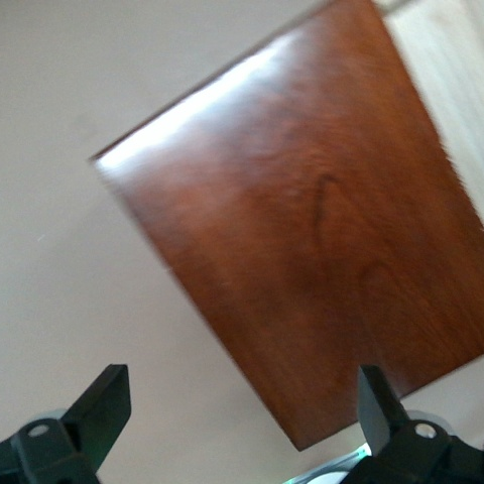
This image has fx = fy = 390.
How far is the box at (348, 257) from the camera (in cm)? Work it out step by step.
True size ≈ 33.9 cm
Edge pixels: (226, 71), (430, 382)
Size in pixels = √((430 − 226)² + (382 − 71)²) = 372 px
Distance from the camera = focal length × true size / size in pixels = 390 × 33.9 / 372 = 35.5 cm
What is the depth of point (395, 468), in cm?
8.7
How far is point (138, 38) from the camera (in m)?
0.489
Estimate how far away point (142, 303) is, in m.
0.574
